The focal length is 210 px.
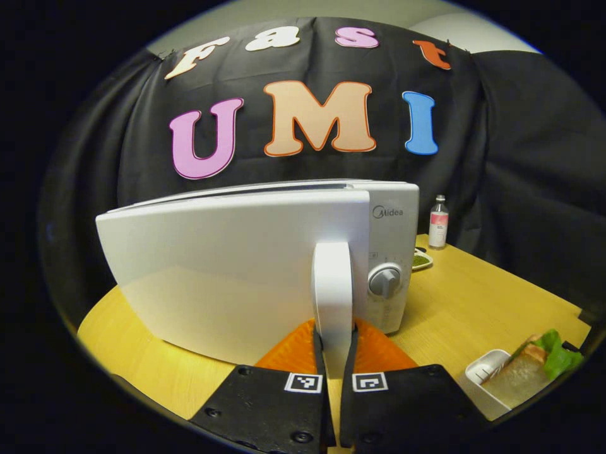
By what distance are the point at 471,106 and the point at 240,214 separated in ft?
3.443

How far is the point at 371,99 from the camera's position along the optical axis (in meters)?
0.536

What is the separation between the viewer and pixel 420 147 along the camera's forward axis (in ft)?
1.909

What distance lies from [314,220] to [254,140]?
1.898 feet

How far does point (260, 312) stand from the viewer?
146 mm

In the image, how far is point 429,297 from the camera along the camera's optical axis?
1.039 ft

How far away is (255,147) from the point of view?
590mm

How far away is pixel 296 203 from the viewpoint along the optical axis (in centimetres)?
12.0

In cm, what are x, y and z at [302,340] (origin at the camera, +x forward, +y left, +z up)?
(10.1, 0.4, -7.5)

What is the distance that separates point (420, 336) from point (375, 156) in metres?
0.595

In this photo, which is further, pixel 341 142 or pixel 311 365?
pixel 341 142

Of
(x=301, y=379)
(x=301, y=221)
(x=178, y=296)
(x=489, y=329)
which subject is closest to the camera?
(x=301, y=379)

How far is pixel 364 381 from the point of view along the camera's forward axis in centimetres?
5.6

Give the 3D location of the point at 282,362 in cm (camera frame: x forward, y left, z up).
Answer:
(7.9, 1.4, -7.6)

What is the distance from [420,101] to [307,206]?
78.8 centimetres

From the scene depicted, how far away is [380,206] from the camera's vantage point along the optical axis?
177mm

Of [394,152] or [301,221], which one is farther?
[394,152]

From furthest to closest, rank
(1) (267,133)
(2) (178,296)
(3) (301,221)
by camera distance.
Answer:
(1) (267,133) → (2) (178,296) → (3) (301,221)

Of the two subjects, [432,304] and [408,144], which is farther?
[408,144]

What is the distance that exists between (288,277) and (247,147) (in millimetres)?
586

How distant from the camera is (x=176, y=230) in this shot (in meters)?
0.126

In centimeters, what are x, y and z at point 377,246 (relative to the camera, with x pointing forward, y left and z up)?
(18.9, -7.3, -2.2)

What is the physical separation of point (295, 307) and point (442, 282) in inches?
15.20
